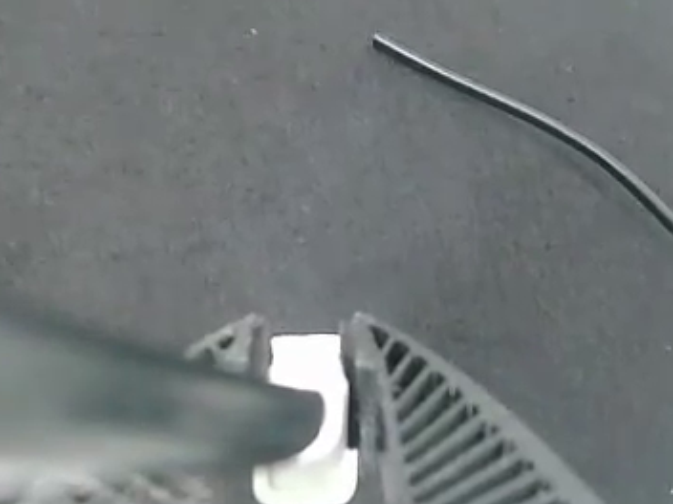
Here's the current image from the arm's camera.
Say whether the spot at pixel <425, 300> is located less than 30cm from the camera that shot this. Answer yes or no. Yes.
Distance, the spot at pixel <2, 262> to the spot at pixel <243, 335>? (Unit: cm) 10.8
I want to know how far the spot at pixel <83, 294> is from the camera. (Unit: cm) 21.2
